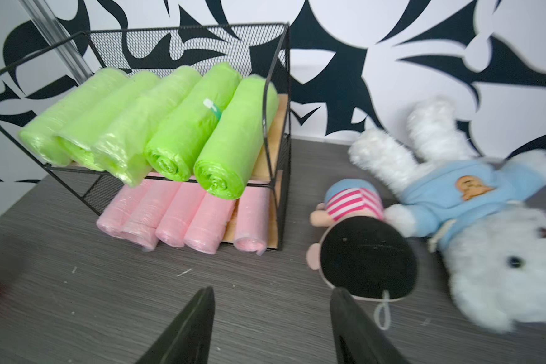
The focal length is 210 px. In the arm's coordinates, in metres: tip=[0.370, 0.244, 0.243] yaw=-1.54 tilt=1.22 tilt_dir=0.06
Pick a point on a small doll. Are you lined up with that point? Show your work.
Small doll: pixel (366, 258)
Going straight down, the gripper lands at: (290, 356)
Offset right in the image ~ 0.089 m
Offset up in the image ~ 0.071 m
Image right, in the arm's axes = (cos(yaw), sin(yaw)) = (cos(-1.54), sin(-1.54)) = (0.031, -1.000)
Image up, in the arm's axes = (-sin(yaw), cos(yaw)) = (1.000, 0.031)
Move = offset right * image right + offset up * image up = 0.089 * (0.031, -1.000) + 0.071 * (1.000, 0.031) = (0.074, -0.087) m
Target = tip + move = (0.370, 0.244) + (0.074, -0.087) = (0.444, 0.157) m
Length of the move = sqrt(0.074**2 + (-0.087)**2) = 0.114 m
Lined up (within 0.02 m)? 0.114 >= 0.02, so no
